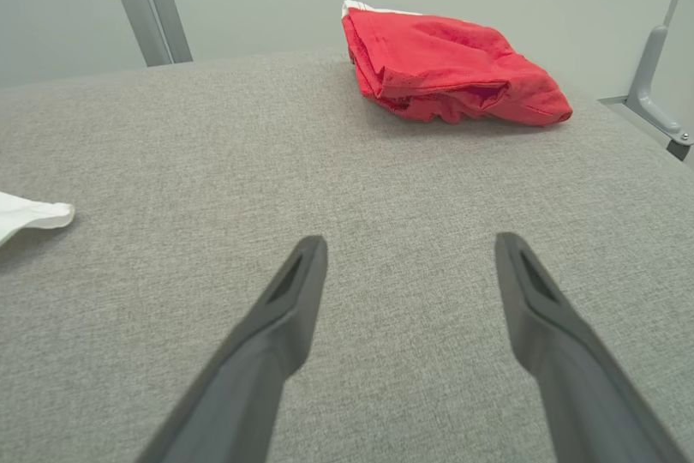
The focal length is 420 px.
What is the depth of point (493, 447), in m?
0.161
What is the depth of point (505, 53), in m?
0.349
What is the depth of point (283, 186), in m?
0.252
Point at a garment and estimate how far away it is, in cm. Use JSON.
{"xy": [442, 68], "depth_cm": 27.5}
